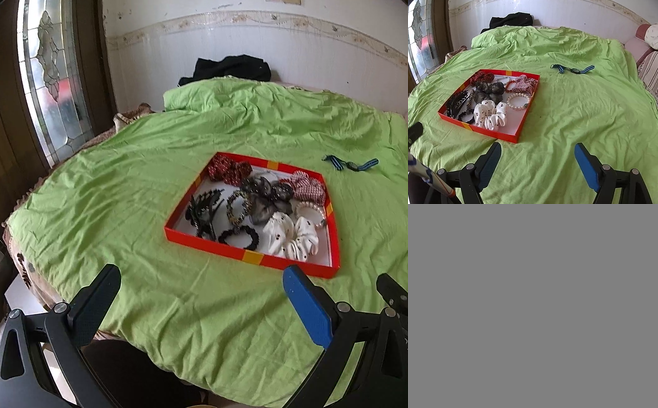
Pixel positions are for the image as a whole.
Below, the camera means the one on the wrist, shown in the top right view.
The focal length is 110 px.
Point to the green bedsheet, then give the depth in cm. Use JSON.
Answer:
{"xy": [576, 124], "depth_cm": 26.6}

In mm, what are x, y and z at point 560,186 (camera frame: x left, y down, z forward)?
(-47, 147, 153)

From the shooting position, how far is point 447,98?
332 millimetres

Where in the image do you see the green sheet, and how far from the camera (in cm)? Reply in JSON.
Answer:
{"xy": [576, 115], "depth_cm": 29.2}

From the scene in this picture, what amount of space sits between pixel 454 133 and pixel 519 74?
30.1cm

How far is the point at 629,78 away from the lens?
0.435 meters

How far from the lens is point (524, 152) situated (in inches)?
8.14

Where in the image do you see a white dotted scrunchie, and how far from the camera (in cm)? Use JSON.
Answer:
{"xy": [490, 115], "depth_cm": 24.6}

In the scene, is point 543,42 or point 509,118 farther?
point 543,42

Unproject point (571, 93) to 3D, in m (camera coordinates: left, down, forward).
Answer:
(-0.131, -0.031, 0.372)

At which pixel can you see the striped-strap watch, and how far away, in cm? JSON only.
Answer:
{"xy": [573, 69], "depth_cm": 51.1}

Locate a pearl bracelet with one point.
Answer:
(518, 100)

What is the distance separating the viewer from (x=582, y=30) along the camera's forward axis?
2.304ft

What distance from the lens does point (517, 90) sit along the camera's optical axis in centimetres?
34.0

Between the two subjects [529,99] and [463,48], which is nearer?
[529,99]

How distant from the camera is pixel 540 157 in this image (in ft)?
0.649

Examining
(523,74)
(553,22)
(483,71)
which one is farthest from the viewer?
(553,22)

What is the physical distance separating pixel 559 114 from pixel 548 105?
0.043 metres

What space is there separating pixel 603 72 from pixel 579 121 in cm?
36.0

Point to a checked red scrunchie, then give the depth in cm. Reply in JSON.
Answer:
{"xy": [525, 83], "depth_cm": 33.9}

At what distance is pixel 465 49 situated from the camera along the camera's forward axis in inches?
29.61

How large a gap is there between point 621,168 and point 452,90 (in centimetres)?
59.3

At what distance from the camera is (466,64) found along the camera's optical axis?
54.3 centimetres
